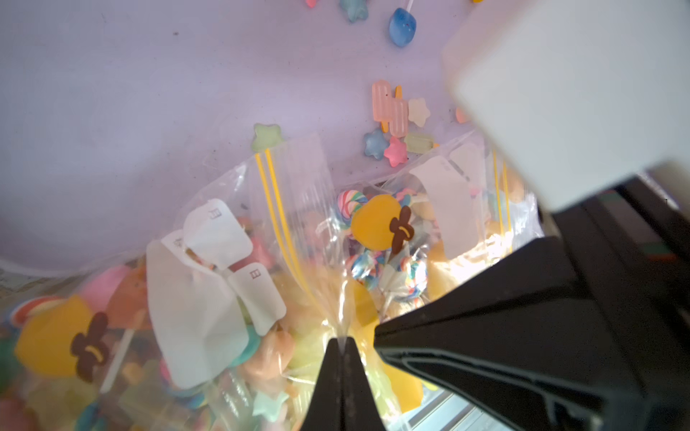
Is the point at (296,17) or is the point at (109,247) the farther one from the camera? point at (296,17)
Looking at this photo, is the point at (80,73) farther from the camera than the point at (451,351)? yep
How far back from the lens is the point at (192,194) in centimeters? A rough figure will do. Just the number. 13
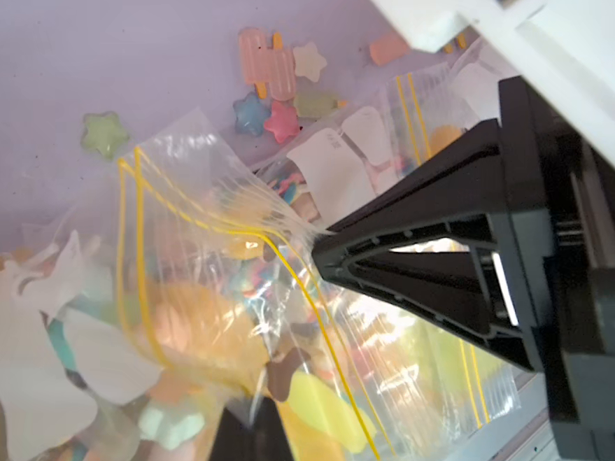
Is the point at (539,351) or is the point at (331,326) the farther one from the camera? point at (331,326)
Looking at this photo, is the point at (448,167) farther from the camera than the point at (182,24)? nope
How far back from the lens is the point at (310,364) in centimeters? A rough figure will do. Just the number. 22
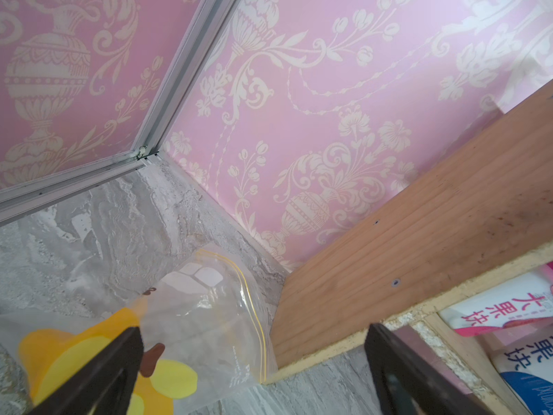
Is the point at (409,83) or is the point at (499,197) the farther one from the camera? point at (409,83)
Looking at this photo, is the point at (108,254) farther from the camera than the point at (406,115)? nope
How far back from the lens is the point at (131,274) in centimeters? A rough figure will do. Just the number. 27
